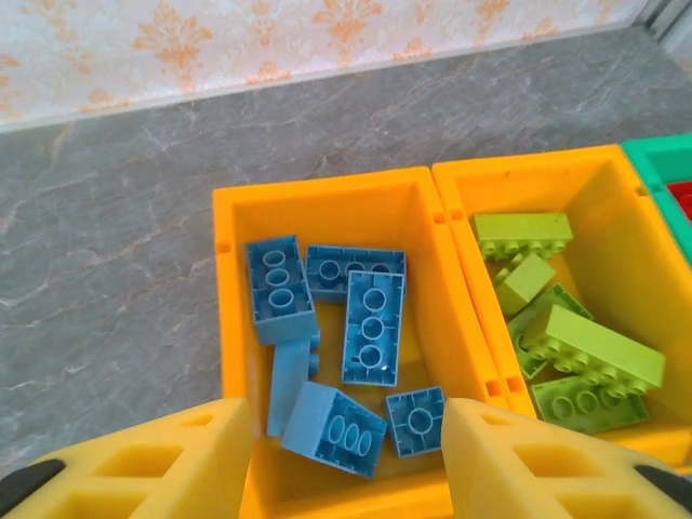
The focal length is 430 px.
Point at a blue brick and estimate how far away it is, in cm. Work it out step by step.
Pixel: (330, 429)
Edges: (324, 463), (349, 398)
Size in pixels = √((349 - 324)² + (463 - 398)²) = 70 px
Physical size ≈ 3.1 cm
Depth = focal length · physical size / size in pixels = 430 · 3.1 / 70 = 19.0 cm
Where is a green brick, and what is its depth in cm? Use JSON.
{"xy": [577, 406], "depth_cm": 24.8}
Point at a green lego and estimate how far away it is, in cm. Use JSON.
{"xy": [582, 346], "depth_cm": 22.7}
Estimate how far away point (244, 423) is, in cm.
8.7
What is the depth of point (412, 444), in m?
0.227
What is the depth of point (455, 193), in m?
0.229
